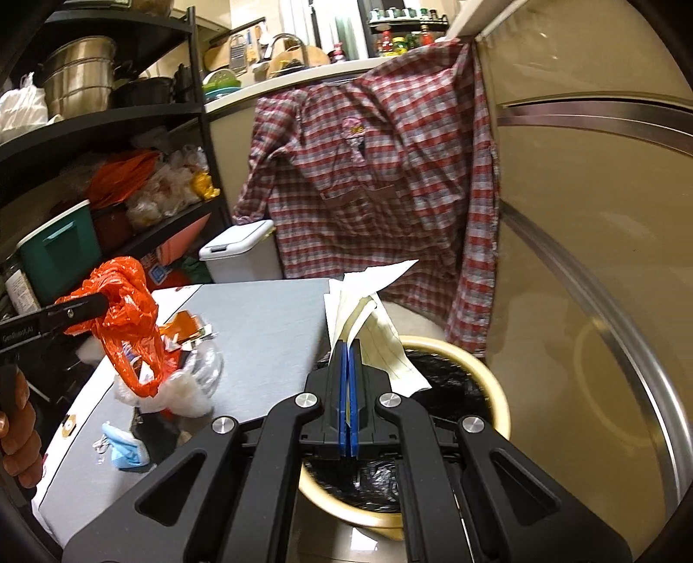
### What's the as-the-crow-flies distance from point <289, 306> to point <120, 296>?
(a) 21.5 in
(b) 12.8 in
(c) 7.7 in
(b)

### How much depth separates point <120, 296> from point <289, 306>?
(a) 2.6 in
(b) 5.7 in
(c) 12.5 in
(c)

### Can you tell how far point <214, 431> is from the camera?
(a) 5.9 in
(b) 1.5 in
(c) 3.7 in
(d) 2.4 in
(d)

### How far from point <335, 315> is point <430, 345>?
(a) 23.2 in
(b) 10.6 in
(b)

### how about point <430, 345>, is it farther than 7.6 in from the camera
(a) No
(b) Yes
(b)

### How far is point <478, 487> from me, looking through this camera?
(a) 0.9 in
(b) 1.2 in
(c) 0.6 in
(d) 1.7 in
(d)

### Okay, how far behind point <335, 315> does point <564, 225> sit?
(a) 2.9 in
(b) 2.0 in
(a)

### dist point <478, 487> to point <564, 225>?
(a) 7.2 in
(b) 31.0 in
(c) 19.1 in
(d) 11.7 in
(d)

